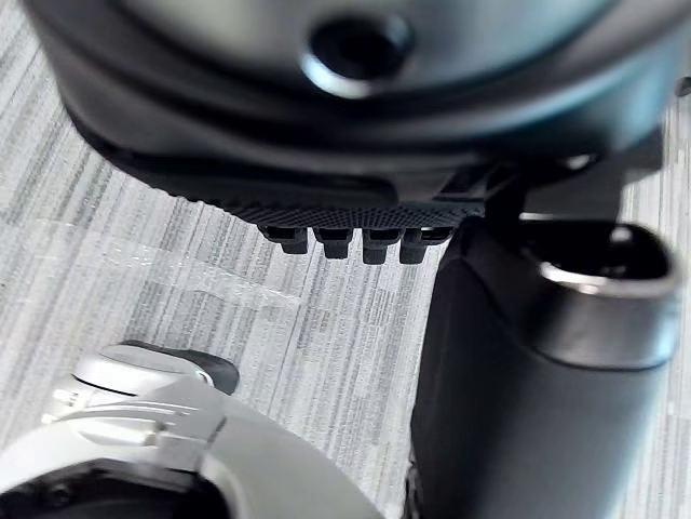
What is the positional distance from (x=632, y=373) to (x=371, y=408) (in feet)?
2.20

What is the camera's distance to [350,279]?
66.3 centimetres

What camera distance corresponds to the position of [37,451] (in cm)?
17.5

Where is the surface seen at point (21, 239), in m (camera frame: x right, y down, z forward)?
(-0.511, -0.054, 0.479)

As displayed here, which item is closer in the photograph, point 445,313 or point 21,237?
point 445,313

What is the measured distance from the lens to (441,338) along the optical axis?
0.06m

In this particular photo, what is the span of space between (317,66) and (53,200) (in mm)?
660

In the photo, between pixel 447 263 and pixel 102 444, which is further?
pixel 102 444

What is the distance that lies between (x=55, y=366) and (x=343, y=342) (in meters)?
0.46

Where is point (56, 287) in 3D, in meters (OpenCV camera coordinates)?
(-0.465, 0.018, 0.491)

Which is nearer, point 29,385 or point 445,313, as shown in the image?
point 445,313

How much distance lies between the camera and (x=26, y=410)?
1.535 ft

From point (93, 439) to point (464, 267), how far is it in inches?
9.41

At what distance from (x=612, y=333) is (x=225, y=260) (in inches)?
23.79

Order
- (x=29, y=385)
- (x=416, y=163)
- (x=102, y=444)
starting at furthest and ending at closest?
(x=29, y=385) → (x=102, y=444) → (x=416, y=163)

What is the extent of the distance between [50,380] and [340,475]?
21.49 inches

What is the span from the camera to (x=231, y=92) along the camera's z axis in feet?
0.15

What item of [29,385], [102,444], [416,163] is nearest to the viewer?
[416,163]

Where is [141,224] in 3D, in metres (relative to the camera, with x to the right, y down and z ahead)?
(-0.362, -0.085, 0.536)

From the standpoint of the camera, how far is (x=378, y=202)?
6.4 centimetres

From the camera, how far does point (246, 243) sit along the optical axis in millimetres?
595

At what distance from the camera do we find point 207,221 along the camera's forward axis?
572 mm

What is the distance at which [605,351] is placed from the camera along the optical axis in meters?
0.04
